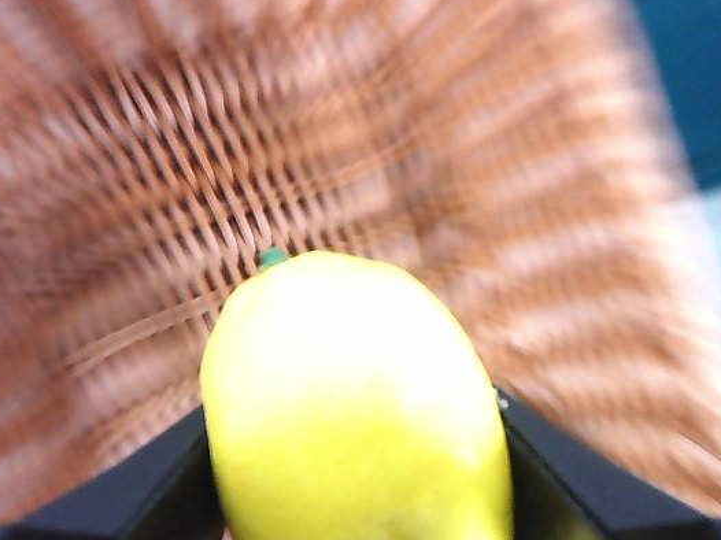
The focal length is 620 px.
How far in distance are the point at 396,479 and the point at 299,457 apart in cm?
1.4

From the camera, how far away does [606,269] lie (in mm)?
169

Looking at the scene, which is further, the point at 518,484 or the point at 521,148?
the point at 521,148

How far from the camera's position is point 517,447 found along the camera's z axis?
10.3cm

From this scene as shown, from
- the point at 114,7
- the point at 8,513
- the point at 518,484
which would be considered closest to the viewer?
the point at 518,484

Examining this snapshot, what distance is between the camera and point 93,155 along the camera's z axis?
0.186 meters

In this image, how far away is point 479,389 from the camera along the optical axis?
0.315 ft

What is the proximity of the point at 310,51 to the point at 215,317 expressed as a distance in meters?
0.089

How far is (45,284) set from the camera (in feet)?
0.602

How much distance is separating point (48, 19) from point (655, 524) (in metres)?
0.180

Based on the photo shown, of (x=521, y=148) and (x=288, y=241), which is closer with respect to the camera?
(x=521, y=148)

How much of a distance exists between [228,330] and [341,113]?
0.117m

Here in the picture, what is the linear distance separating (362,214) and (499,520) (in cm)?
12.3

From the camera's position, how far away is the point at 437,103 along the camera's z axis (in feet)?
0.638

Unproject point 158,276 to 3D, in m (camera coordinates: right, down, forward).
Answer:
(-0.061, 0.002, 0.189)

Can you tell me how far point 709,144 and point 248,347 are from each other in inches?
8.03

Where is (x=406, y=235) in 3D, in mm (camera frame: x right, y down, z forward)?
(15, -11, 204)

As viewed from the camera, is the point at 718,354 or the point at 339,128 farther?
the point at 339,128

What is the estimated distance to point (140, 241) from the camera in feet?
0.618

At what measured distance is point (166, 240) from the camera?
0.623 ft

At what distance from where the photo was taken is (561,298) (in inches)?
7.25

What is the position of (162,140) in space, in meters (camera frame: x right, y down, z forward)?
(-0.060, -0.039, 0.190)

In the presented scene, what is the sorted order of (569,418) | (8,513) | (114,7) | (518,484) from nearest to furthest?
(518,484) < (8,513) < (114,7) < (569,418)
